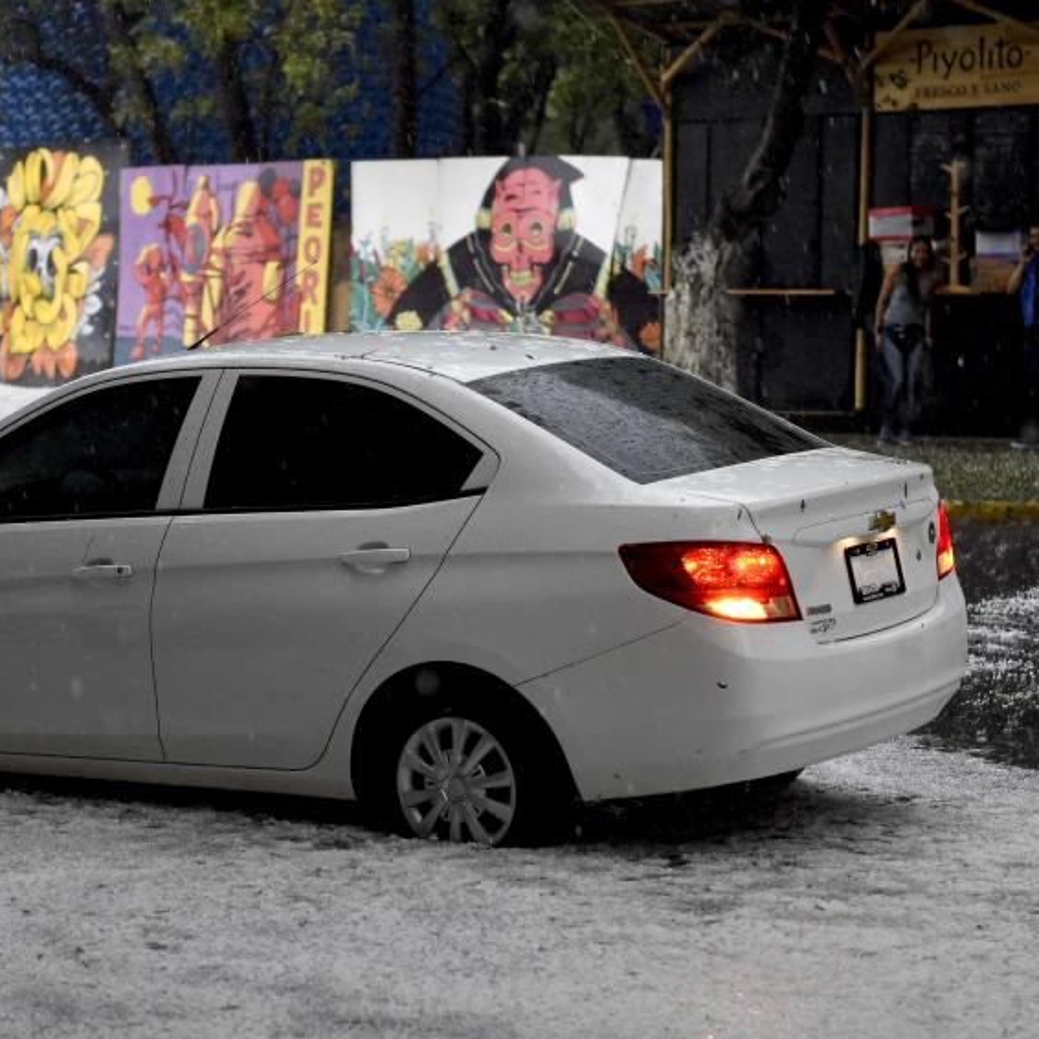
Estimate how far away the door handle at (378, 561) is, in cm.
732.6
